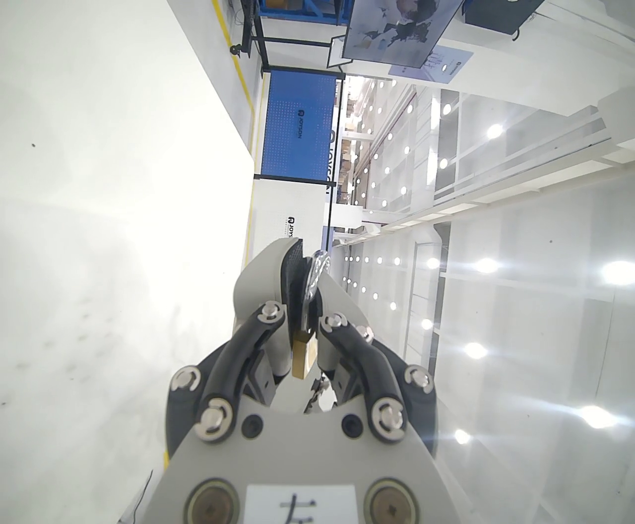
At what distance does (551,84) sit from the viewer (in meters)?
2.405

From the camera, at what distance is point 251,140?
2.950 m

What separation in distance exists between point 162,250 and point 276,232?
2989mm

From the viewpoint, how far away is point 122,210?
216 millimetres

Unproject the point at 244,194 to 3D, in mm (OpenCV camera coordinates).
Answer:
(-167, -179, 620)

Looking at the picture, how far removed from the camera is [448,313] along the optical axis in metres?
6.796

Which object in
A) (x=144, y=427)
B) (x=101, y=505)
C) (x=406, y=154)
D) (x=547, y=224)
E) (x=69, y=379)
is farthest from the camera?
(x=406, y=154)

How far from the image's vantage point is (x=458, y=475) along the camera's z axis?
5.574 metres

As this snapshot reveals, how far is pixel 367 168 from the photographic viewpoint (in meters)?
8.226

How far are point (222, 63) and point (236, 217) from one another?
203.3cm

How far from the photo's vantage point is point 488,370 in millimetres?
5596

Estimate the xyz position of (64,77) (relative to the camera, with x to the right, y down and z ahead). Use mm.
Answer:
(-164, -124, 139)

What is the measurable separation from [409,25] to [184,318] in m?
2.706

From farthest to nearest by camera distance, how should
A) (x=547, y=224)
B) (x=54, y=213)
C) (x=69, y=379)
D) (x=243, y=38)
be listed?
(x=547, y=224) → (x=243, y=38) → (x=69, y=379) → (x=54, y=213)

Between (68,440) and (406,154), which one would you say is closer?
(68,440)

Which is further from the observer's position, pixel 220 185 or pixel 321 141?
pixel 321 141

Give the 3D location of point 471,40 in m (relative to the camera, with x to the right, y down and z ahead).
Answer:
(1.652, -2.241, 2.178)

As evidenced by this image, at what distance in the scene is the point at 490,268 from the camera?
608.6 centimetres

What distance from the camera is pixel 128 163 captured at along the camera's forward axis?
8.45 inches

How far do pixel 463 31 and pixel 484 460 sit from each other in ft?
26.552

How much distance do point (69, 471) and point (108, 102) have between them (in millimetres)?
316

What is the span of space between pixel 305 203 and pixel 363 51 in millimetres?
1705
